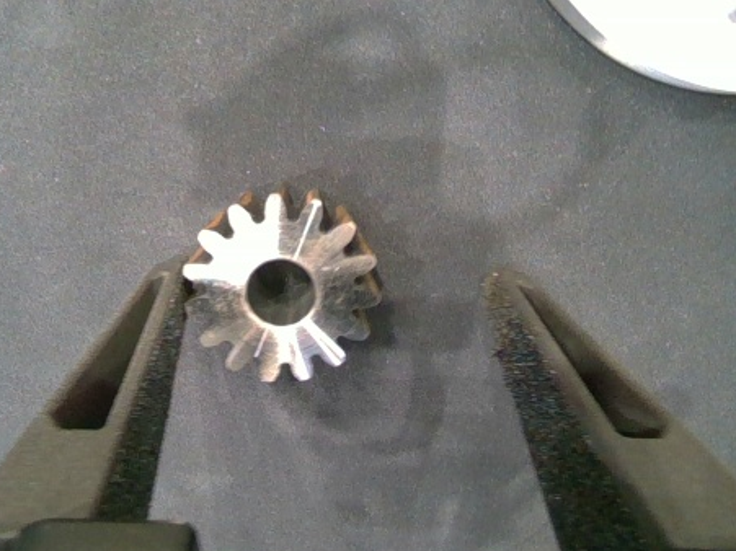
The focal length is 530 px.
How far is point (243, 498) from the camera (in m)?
0.161
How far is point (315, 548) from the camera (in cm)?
16.7
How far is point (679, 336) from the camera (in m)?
0.144
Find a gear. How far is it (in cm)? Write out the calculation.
Pixel: (281, 318)
Endpoints: (197, 289), (376, 281)
Apparent size = sqrt((376 - 197)**2 + (289 - 281)**2) = 179 px
Real size ~ 3.9 cm
Depth = focal length * real size / apparent size = 530 * 3.9 / 179 = 11.5 cm
